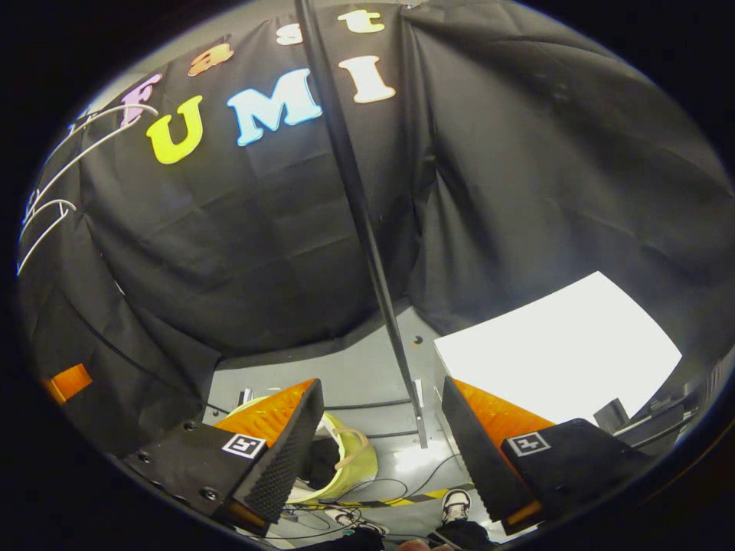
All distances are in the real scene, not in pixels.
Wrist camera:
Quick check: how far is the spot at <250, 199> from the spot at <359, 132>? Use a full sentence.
Going straight from the spot at <250, 199> to the spot at <359, 132> covers 57cm.

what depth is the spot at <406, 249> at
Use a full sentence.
Looking through the camera, the spot at <406, 249> is about 129cm away.

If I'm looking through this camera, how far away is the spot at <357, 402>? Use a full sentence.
The z-distance from the camera to the spot at <357, 402> is 98cm.

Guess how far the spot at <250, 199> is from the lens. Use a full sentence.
The spot at <250, 199> has a depth from the camera of 93cm.

